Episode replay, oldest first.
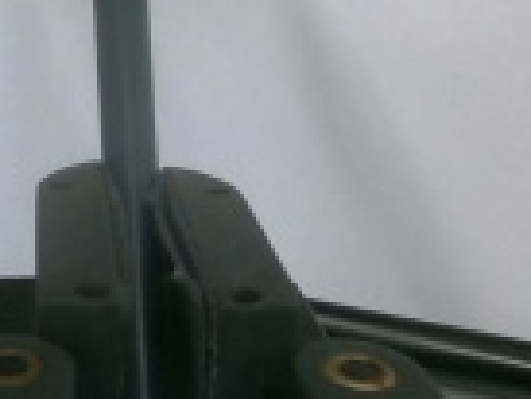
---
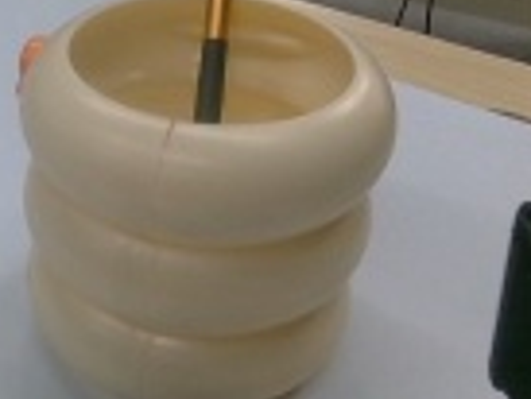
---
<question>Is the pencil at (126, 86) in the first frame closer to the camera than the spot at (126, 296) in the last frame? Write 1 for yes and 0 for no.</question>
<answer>1</answer>
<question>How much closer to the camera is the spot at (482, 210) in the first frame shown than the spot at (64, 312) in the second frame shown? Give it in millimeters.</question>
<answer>36 millimetres</answer>
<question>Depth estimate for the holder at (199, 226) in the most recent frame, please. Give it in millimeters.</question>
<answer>About 207 millimetres</answer>
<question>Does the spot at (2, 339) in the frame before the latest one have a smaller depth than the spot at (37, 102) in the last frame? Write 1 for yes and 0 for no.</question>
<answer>1</answer>
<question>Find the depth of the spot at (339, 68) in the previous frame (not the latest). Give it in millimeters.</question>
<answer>About 225 millimetres</answer>
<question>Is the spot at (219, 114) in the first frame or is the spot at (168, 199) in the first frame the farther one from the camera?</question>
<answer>The spot at (219, 114) in the first frame</answer>
